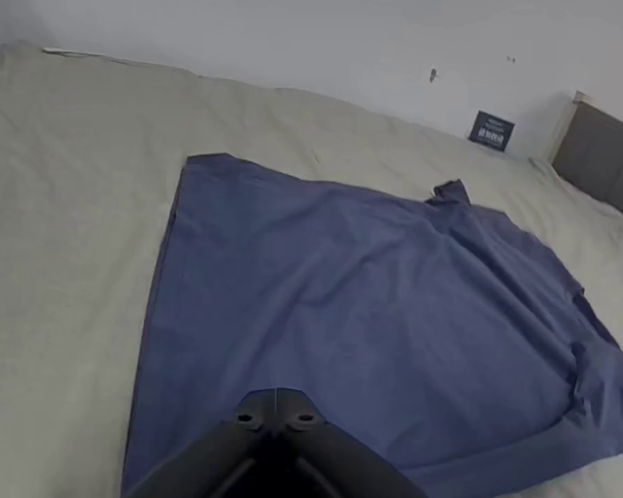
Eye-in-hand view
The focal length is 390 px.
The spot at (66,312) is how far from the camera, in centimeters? It's roughly 27.3 centimeters from the lens.
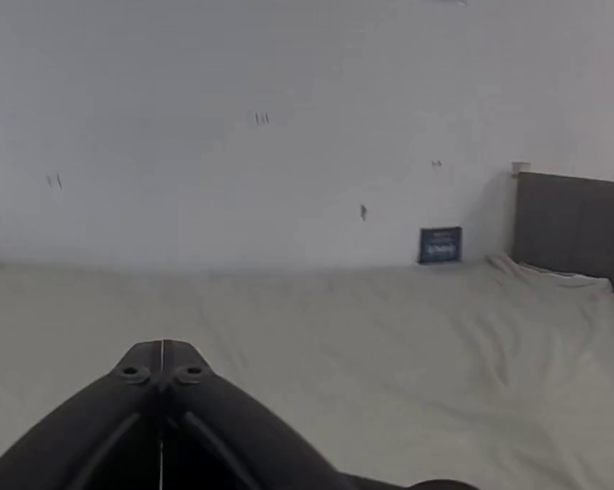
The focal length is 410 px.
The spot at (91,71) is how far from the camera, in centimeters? It's roughly 102.3 centimeters from the lens.
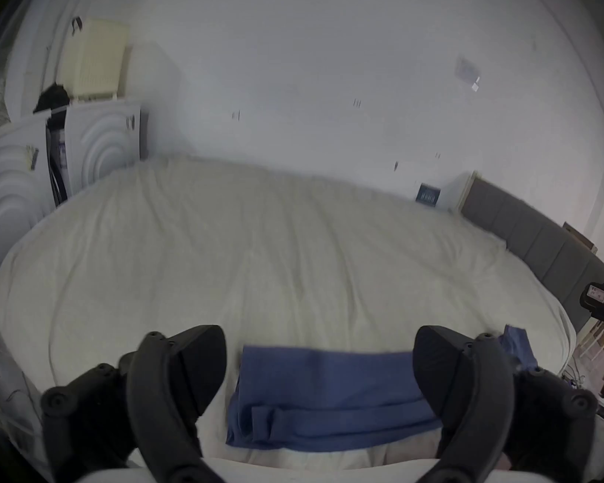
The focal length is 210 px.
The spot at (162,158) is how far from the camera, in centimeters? It's roughly 90.7 centimeters from the lens.
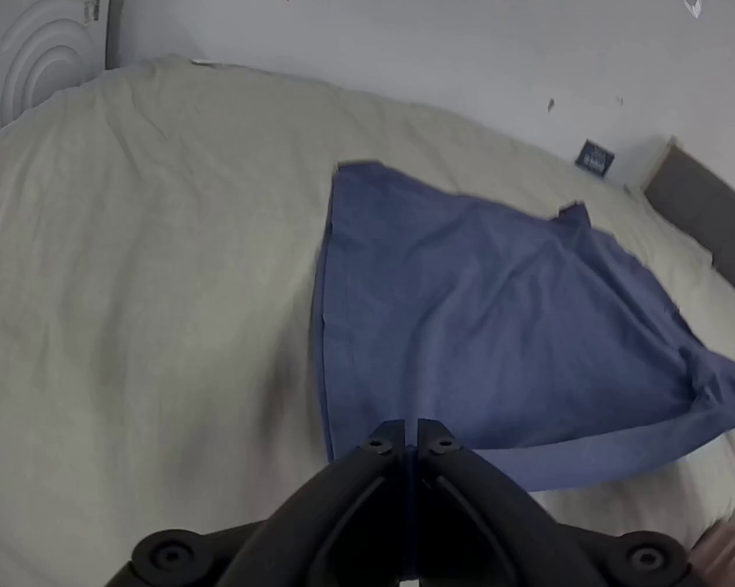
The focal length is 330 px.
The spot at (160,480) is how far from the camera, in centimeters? It's roughly 16.6 centimeters from the lens.
